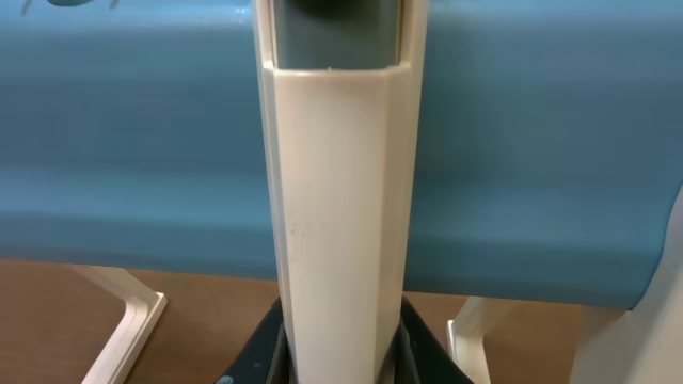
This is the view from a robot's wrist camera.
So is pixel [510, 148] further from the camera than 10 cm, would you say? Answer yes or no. no
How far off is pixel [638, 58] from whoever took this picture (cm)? 7 cm
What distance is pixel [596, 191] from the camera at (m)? 0.08 m
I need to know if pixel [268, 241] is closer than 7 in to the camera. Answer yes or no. yes
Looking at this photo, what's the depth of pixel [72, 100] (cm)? 8 cm
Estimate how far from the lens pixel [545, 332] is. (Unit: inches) 12 in
